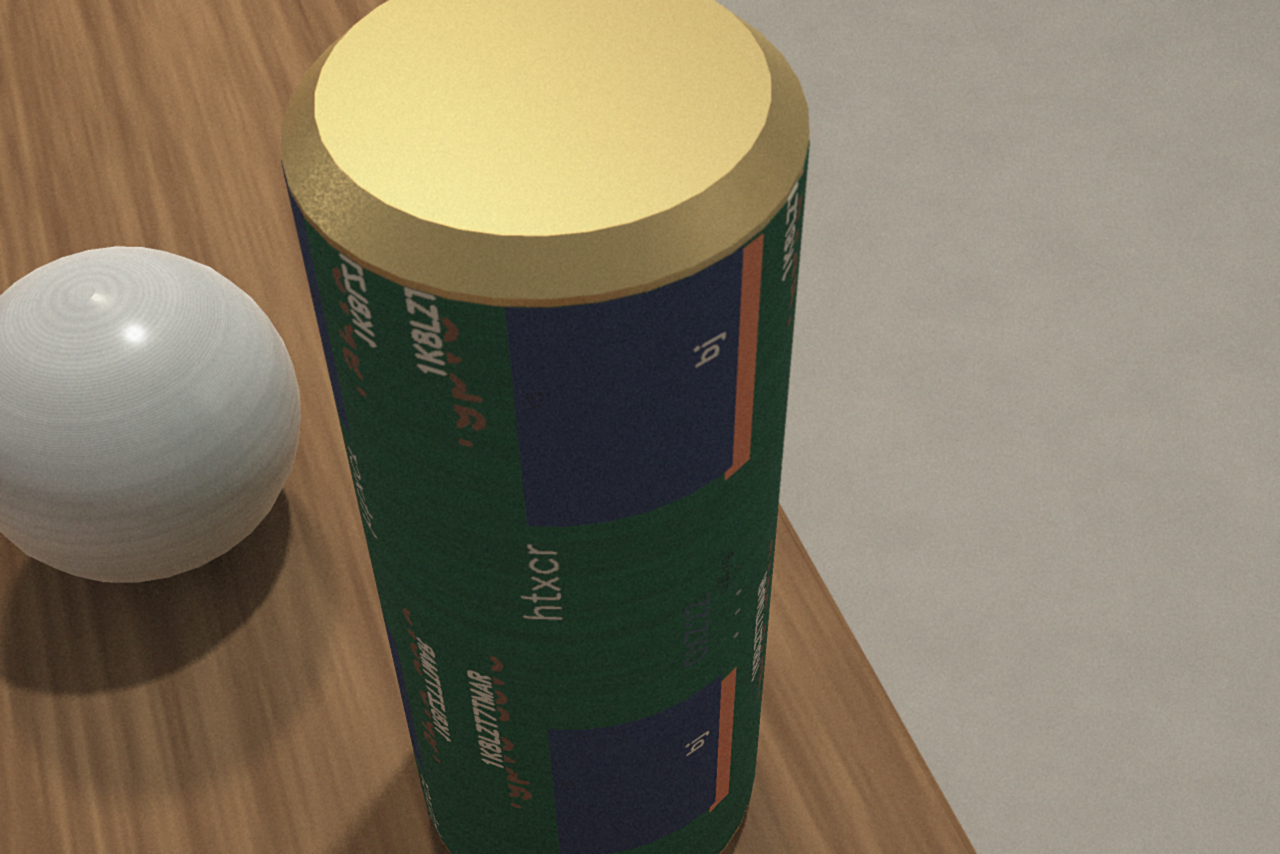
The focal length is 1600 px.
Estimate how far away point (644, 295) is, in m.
0.146
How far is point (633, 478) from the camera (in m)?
0.164
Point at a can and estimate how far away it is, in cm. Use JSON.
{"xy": [562, 395], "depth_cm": 15.3}
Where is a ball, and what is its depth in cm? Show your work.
Location: (139, 414)
Edges: (150, 249), (150, 579)
Size in pixels = 579 - 249 = 330 px
Real size: about 5.4 cm
Depth = focal length * real size / size in pixels = 1600 * 5.4 / 330 = 26.2 cm
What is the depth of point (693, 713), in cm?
20.5
